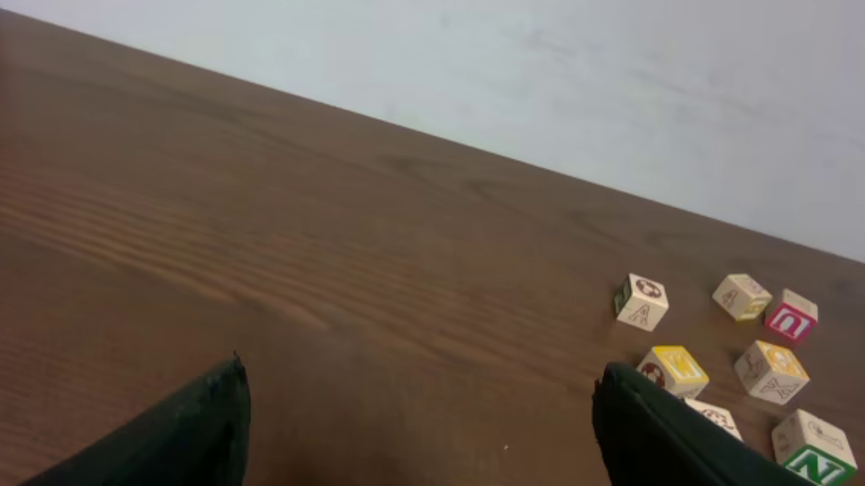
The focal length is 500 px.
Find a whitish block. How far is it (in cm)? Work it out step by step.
Position in the image: (639, 300)
Edge pixels: (617, 293), (664, 311)
Apparent size = √((664 - 617)² + (311 - 293)²) = 50 px
True size ≈ 3.8 cm
Depth = focal length × true size / apparent size = 500 × 3.8 / 50 = 38.0 cm
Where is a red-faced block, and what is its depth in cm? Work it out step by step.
Position in the image: (792, 315)
Edge pixels: (782, 334), (802, 298)
Apparent size = √((802 - 782)² + (334 - 298)²) = 41 px
True size ≈ 3.7 cm
Depth = focal length × true size / apparent size = 500 × 3.7 / 41 = 45.1 cm
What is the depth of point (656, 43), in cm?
52.6
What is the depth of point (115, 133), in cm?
43.5
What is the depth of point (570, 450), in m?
0.29
